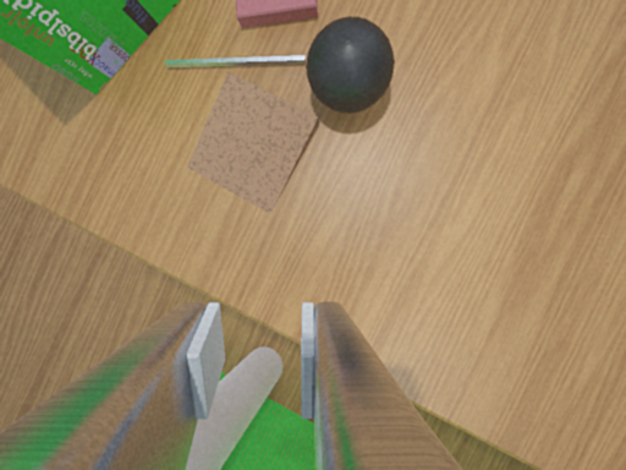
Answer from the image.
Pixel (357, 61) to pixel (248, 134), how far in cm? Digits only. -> 6.7
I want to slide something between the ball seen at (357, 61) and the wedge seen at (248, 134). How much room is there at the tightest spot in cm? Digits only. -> 0.7
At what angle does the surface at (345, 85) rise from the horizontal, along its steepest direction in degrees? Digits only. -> 47
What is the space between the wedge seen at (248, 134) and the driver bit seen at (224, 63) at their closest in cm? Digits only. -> 0.6
